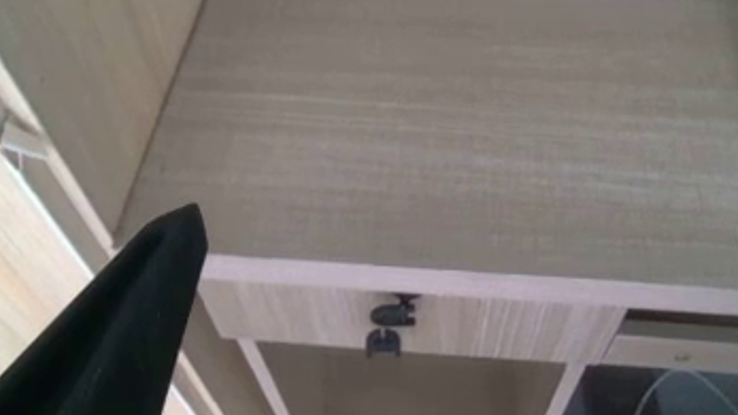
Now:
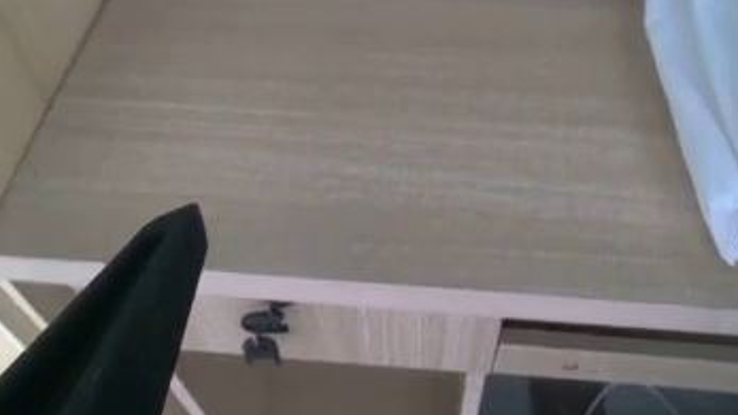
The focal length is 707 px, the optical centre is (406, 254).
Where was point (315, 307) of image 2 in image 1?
[439, 299]
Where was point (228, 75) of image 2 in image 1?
[341, 68]
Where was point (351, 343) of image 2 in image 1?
[467, 335]
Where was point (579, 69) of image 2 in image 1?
[689, 59]
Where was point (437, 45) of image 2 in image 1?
[545, 37]
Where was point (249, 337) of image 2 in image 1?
[376, 330]
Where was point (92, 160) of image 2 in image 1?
[216, 154]
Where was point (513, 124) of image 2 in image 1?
[631, 115]
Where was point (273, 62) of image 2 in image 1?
[383, 55]
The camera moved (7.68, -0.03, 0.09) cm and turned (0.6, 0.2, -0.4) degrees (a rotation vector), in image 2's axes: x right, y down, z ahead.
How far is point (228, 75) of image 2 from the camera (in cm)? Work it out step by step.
Match in image 1: (341, 68)
Lens distortion: small
Corrected for the turn = (341, 68) rotated by (-0.6, -0.2, 0.4) degrees = (340, 75)
Disparity in x = 340 - 228 = 112 px
Pixels from centre = 340 - 406 = -66 px
Depth = (focal length · move right - pixels from centre · move ahead) / disparity = (707 · 7.68 - (-66) · 0.09) / 112 = (5429.76 - (-5.94)) / 112 = 5435.7 / 112 = 48.5 cm
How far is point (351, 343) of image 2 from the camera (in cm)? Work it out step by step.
Match in image 1: (467, 335)
Lens distortion: small
Corrected for the turn = (467, 335) rotated by (-0.6, -0.2, 0.4) degrees = (464, 343)
Disparity in x = 464 - 351 = 113 px
Pixels from centre = 464 - 406 = 58 px
Depth = (focal length · move right - pixels from centre · move ahead) / disparity = (707 · 7.68 - 58 · 0.09) / 113 = (5429.76 - 5.22) / 113 = 5424.54 / 113 = 48.0 cm
